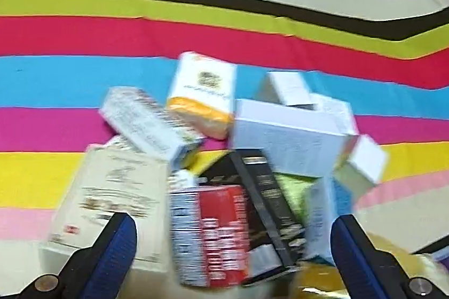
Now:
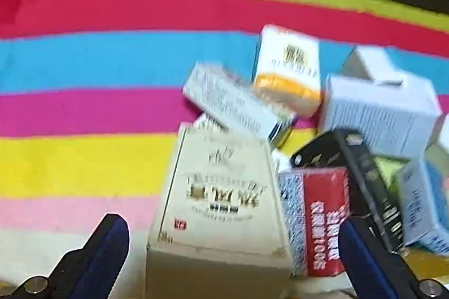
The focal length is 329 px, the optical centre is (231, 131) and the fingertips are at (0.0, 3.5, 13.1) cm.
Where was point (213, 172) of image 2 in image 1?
[110, 187]
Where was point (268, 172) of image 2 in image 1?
[162, 189]
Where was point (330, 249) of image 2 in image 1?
[224, 261]
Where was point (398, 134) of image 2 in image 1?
[306, 155]
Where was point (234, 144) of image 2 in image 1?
[134, 163]
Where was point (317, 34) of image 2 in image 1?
[239, 59]
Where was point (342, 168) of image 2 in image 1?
[237, 187]
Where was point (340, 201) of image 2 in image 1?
[232, 217]
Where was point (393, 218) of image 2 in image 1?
[295, 234]
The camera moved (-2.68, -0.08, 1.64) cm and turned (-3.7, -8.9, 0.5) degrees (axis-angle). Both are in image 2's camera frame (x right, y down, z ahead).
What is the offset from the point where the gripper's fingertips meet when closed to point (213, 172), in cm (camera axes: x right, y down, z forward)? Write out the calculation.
Match in image 1: (110, 187)
Lens distortion: too large to triangulate
Estimated depth: about 14.0 cm
Right of the camera = (x - centre x) * depth / focal length = (213 - 231) * 14.0 / 329 = -0.8 cm
Down from the camera = (y - centre y) * depth / focal length = (172 - 131) * 14.0 / 329 = 1.7 cm
From the fingertips = (right, down, depth) - fingertips = (-0.8, 1.7, 14.0) - (0.0, 3.5, 13.1) = (-0.8, -1.8, 0.9) cm
Would the fingertips close on that exact spot? maybe
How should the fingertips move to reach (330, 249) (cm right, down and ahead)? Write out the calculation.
Match in image 1: (224, 261)
Lens distortion: too large to triangulate
Estimated depth: about 15.2 cm
Right of the camera: about 4.9 cm
Down from the camera: about 5.9 cm
From the fingertips = (right, down, depth) - fingertips = (4.9, 5.9, 15.2) - (0.0, 3.5, 13.1) = (4.9, 2.4, 2.1) cm
Would the fingertips close on that exact spot? no
